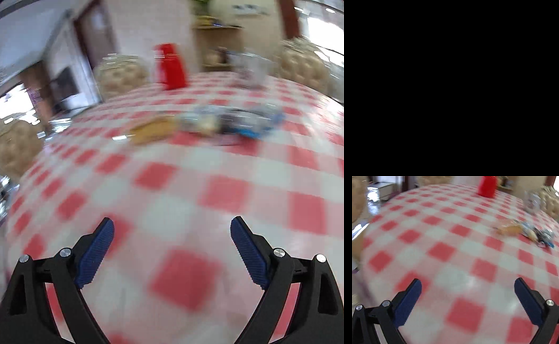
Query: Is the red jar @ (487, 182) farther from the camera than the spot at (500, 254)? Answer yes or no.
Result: yes
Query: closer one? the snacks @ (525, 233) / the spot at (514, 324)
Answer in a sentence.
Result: Comparing the snacks @ (525, 233) with the spot at (514, 324), the nearer to the camera is the spot at (514, 324).
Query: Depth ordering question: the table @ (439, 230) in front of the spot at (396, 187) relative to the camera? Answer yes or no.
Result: yes
